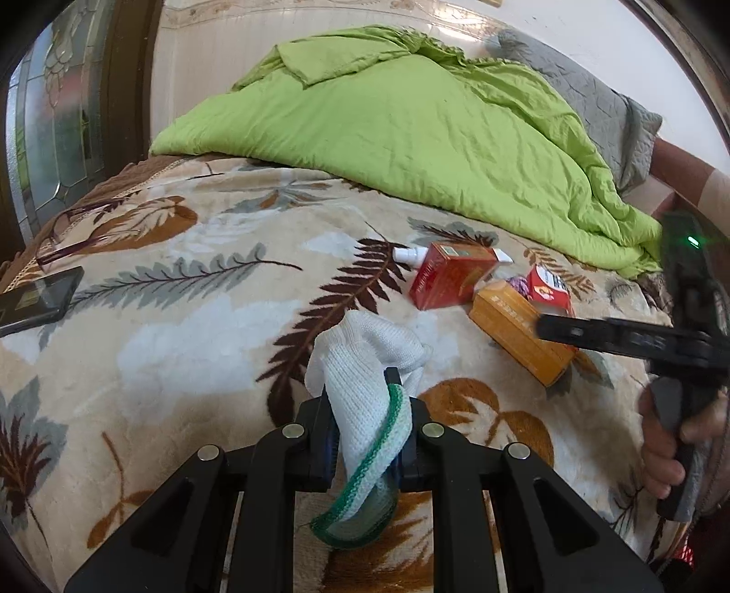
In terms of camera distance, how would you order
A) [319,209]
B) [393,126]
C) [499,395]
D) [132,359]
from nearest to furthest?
[132,359]
[499,395]
[319,209]
[393,126]

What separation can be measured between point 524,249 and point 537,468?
42.4 cm

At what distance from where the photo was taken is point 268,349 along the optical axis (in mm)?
159

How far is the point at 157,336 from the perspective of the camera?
0.482ft

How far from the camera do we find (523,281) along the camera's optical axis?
10.22 inches

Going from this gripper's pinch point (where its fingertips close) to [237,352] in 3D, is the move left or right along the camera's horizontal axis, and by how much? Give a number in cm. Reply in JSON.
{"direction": "left", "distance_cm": 7.4}

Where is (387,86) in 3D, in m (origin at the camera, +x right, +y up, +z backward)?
(0.046, 0.421, -0.423)

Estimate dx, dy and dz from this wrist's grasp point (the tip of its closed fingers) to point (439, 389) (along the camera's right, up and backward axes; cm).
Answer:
(4.8, -2.0, -3.9)

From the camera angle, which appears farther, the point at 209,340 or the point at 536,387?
the point at 536,387

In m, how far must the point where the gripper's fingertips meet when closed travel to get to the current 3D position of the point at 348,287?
0.105

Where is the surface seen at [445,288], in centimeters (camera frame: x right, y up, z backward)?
(6.7, 1.3, -22.2)

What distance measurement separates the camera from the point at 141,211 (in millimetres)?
253

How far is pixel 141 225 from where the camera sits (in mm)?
237

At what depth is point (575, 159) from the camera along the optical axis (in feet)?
1.655

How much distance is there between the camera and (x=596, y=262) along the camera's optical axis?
441 millimetres

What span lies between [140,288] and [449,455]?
0.790 feet

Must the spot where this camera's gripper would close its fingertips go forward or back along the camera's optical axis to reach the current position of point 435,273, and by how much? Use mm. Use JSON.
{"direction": "forward", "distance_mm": 78}

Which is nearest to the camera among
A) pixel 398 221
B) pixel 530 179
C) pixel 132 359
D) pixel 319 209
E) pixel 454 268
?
pixel 132 359

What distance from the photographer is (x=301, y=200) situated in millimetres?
343

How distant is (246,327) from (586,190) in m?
0.756

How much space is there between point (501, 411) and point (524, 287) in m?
0.147

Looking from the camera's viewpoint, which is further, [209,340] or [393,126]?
[393,126]

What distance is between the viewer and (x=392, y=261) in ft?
0.904

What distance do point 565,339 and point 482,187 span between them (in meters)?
0.376

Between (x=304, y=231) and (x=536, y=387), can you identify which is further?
(x=304, y=231)

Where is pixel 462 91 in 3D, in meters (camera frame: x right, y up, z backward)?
(0.233, 0.500, -0.492)

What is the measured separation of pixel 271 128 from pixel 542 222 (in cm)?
51.2
